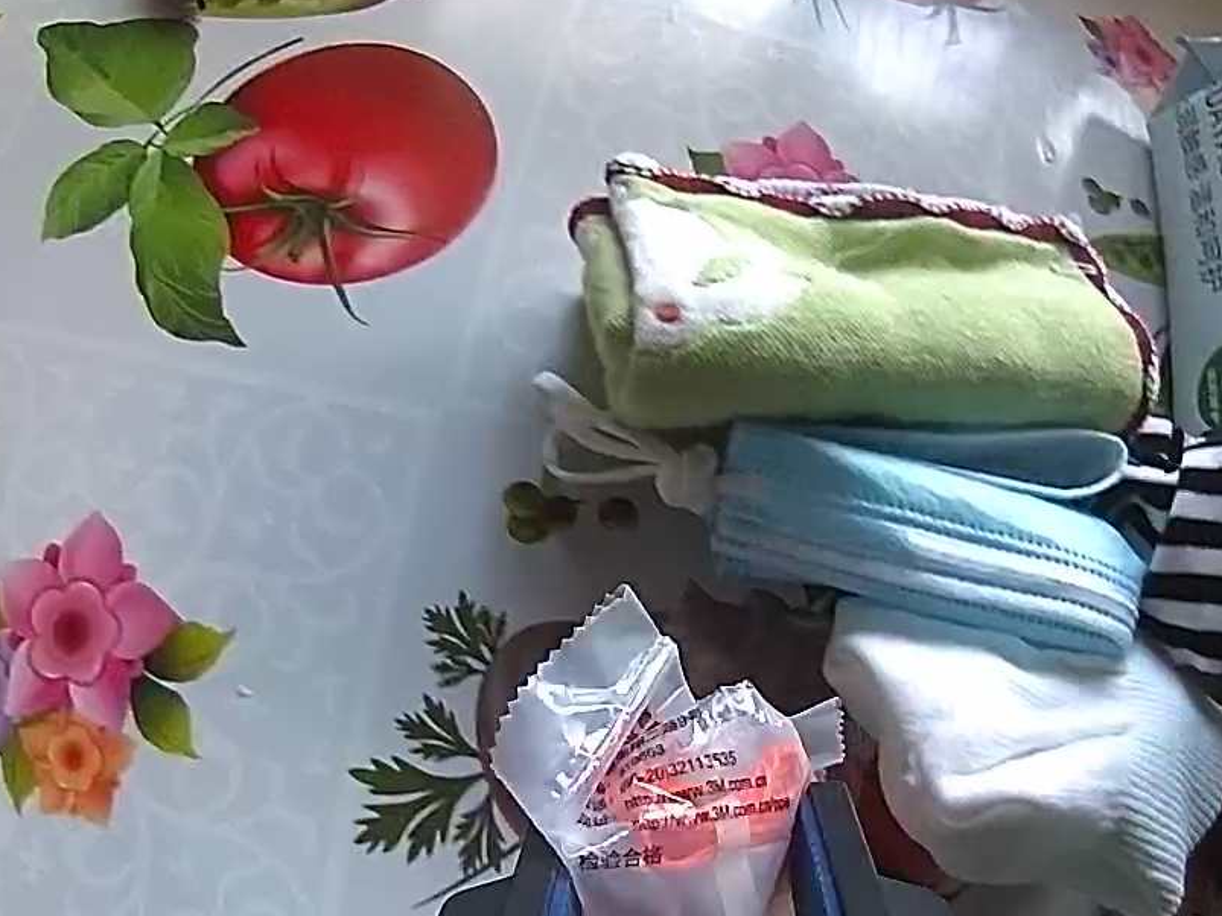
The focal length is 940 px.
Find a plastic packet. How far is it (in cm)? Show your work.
Pixel: (668, 799)
Endpoints: (504, 717), (781, 866)
Size in the image = √((781 - 504)² + (866 - 717)²) = 315 px
Physical size ≈ 3.8 cm
Distance = focal length · physical size / size in the image = 940 · 3.8 / 315 = 11.3 cm
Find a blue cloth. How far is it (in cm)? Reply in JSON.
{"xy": [821, 504], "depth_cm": 15.9}
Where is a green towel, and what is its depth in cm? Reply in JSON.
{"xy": [728, 297], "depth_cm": 14.5}
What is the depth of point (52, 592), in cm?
15.1
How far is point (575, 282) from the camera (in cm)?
19.0
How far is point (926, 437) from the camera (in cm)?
16.7
